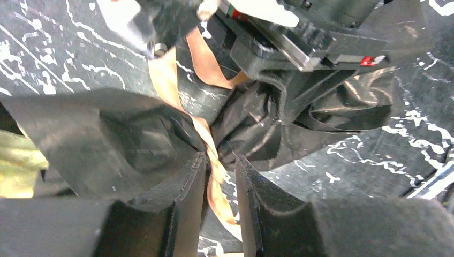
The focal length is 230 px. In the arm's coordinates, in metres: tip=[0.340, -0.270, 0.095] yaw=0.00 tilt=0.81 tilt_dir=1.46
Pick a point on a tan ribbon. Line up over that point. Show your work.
Tan ribbon: pixel (163, 65)
Going straight down, the gripper lands at: (214, 150)
Error right in the picture ~ -0.044 m
Error up in the picture ~ 0.072 m
Picture right, in the arm's axes = (cos(yaw), sin(yaw)) = (cos(0.00), sin(0.00)) = (1.000, 0.000)
Picture up, in the arm's axes = (-sin(yaw), cos(yaw)) = (0.000, 1.000)
Move = error right * picture right + error up * picture up = -0.044 * (1.000, 0.000) + 0.072 * (0.000, 1.000) = (-0.044, 0.072) m
Goal = tip + move = (0.340, -0.270) + (-0.044, 0.072) = (0.296, -0.198) m
Length of the move = sqrt((-0.044)**2 + 0.072**2) = 0.084 m
Lined up before moving (within 0.02 m)? 0.084 >= 0.02, so no
